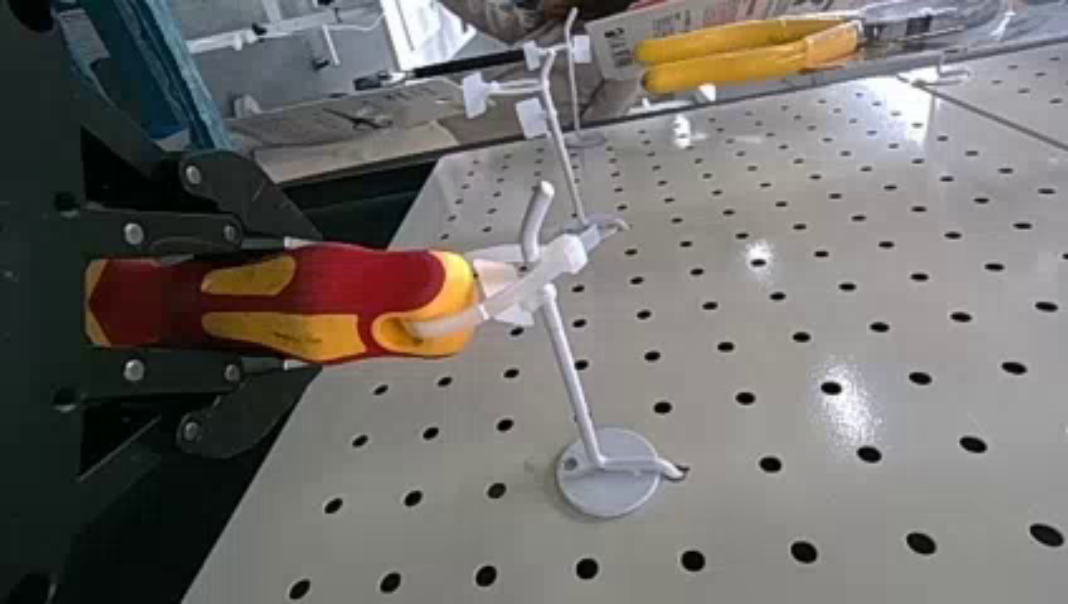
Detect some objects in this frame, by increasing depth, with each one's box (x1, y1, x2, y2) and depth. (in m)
1. white metal hook stand: [521, 184, 685, 518], 0.174 m
2. yellow handled pliers: [635, 8, 962, 93], 0.237 m
3. white metal hook stand: [564, 8, 607, 148], 0.425 m

